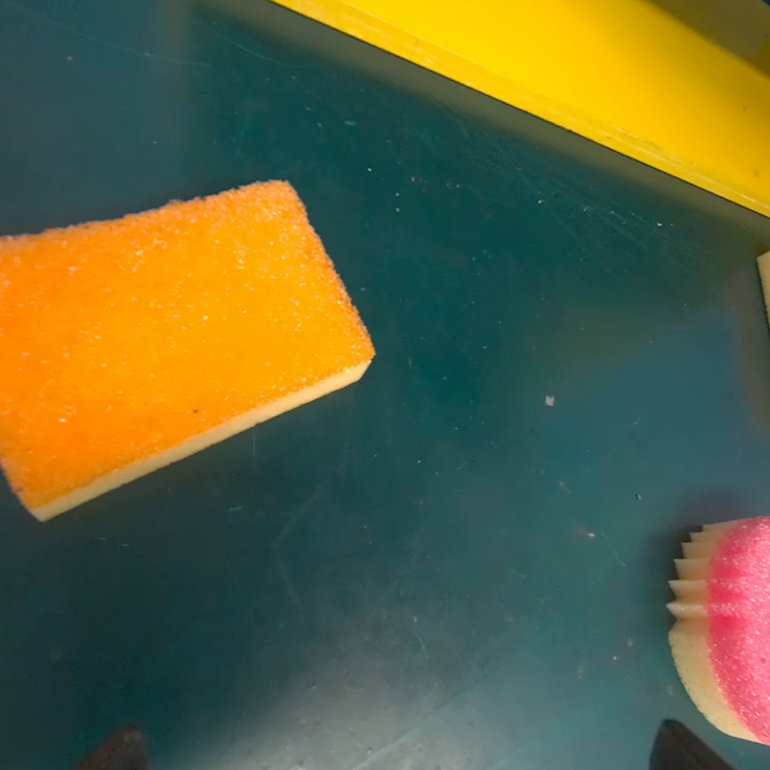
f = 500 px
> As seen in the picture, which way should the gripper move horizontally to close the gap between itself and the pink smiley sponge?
right
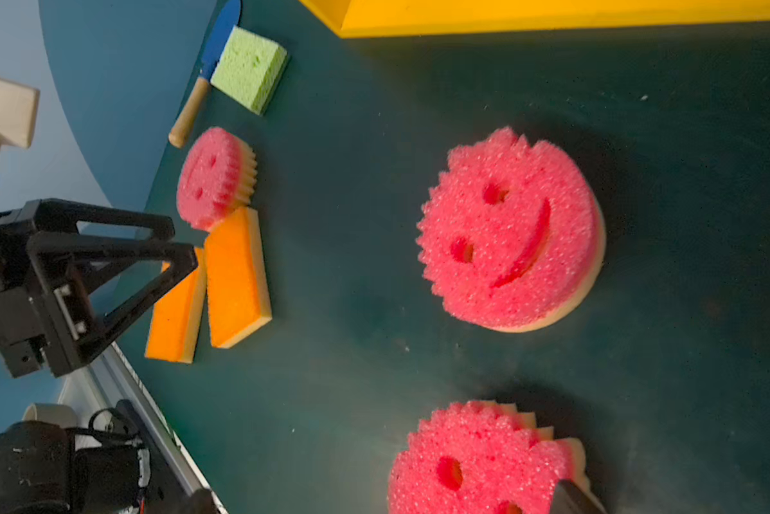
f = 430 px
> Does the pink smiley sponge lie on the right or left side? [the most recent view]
left
